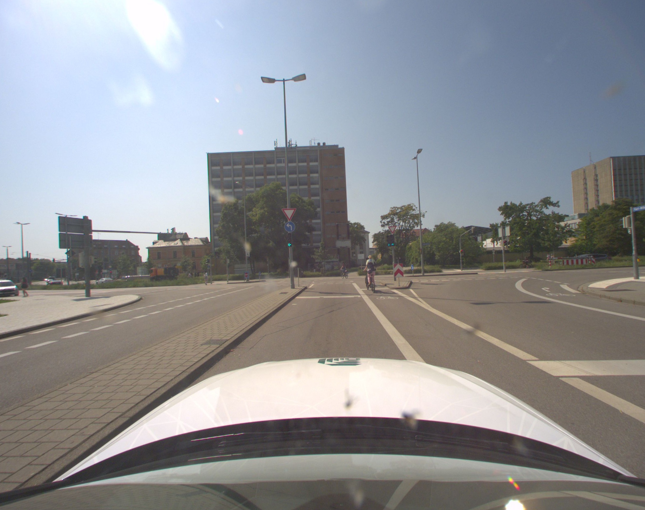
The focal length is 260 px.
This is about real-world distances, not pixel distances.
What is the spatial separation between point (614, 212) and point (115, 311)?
72292 mm

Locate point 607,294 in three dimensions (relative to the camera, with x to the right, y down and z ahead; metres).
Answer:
(10.28, 1.41, 8.73)

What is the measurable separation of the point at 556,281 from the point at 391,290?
359 inches

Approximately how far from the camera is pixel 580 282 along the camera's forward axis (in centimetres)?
1252

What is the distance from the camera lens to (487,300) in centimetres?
911

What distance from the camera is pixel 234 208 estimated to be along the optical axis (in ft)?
173

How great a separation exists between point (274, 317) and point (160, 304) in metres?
8.13

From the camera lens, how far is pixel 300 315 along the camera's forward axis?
295 inches

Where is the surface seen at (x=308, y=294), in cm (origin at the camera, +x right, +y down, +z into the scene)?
(-63, 191, 1278)

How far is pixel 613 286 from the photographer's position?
416 inches

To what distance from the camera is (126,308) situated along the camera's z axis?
39.0ft

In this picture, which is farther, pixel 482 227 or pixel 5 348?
pixel 482 227

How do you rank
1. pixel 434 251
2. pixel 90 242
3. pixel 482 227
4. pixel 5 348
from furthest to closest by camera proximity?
pixel 482 227, pixel 434 251, pixel 90 242, pixel 5 348

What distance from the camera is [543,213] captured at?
44945 mm

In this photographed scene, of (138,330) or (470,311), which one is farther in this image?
(470,311)

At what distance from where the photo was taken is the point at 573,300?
27.6 ft

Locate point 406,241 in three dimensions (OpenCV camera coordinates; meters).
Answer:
(23.44, -3.80, 70.37)

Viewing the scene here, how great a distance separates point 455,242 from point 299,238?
3015 centimetres

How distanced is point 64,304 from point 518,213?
6139 centimetres

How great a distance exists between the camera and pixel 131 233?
79.5 feet

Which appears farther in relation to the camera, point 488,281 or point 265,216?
point 265,216

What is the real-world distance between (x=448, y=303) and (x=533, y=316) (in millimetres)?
2582

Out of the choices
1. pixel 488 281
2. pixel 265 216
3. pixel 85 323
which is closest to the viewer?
pixel 85 323
